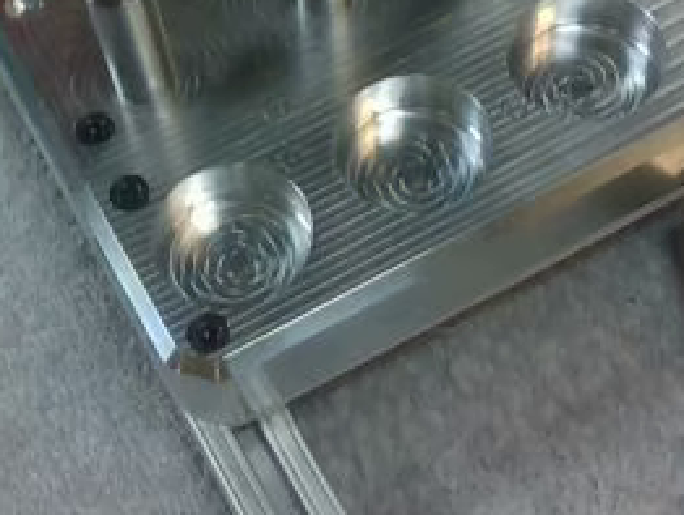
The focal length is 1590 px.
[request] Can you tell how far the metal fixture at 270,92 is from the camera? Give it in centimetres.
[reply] 41.5 cm
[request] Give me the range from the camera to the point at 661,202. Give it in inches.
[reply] 16.9 in
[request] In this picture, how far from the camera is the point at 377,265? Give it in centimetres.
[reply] 39.1 cm
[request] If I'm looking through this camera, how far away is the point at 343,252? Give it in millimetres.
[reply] 393 mm
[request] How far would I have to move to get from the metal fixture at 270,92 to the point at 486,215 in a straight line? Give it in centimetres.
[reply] 6.7 cm
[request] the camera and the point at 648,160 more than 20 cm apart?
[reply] yes
